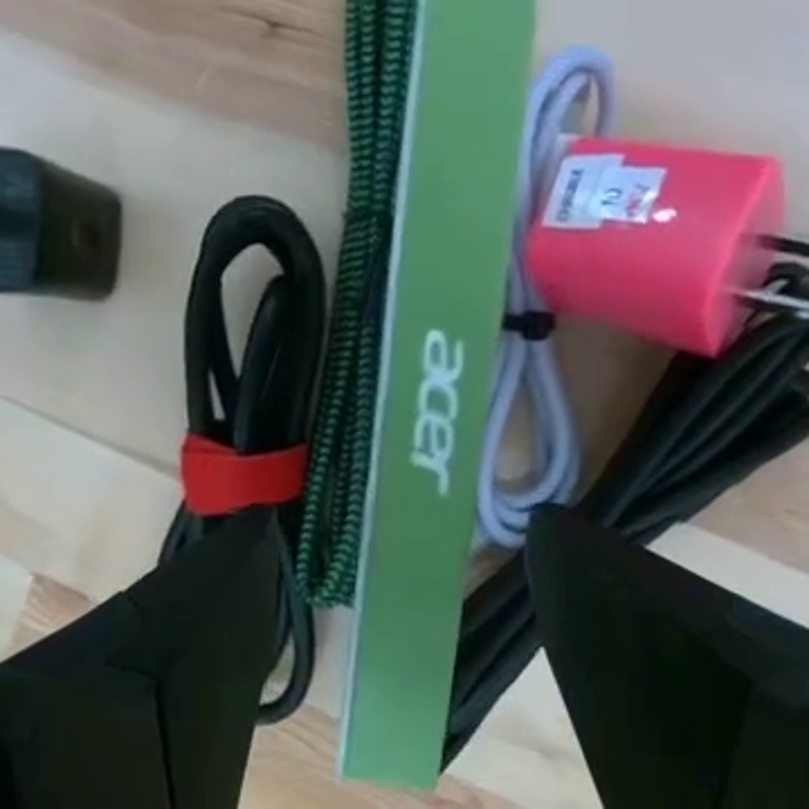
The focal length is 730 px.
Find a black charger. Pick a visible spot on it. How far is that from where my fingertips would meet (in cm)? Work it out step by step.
Where the fingertips would meet: pixel (409, 539), depth: about 11.0 cm
Black charger: pixel (19, 221), depth: about 16.1 cm
Forward = object depth - fingertip depth = 16.1 - 11.0 = 5.1 cm
Right of the fingertips: about -8.2 cm
Down from the fingertips: about -6.1 cm
Straight-line distance = sqrt(forward^2 + right^2 + down^2) = sqrt(5.1^2 + (-8.2)^2 + (-6.1)^2) = 11.4 cm
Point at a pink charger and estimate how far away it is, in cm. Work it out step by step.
Pixel: (655, 246)
Opposite edges: (665, 342), (721, 154)
Size in the image = sqrt((721 - 665)^2 + (342 - 154)^2) = 196 px
Real size: about 3.6 cm
Depth = focal length * real size / size in the image = 730 * 3.6 / 196 = 13.4 cm
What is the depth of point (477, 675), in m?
0.165
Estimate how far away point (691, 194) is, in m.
0.133
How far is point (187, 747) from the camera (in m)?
0.065
